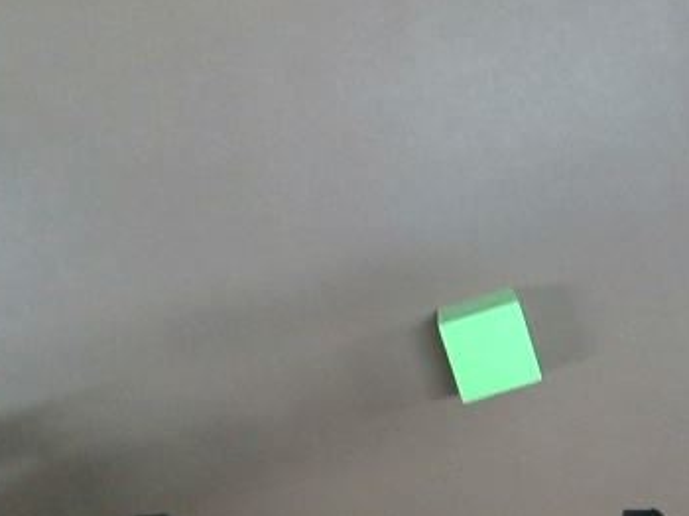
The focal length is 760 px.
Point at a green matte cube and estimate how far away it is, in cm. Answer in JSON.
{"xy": [483, 331], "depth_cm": 54.7}
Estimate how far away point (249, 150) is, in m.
0.586
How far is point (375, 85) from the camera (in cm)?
58.3
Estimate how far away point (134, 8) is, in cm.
57.4
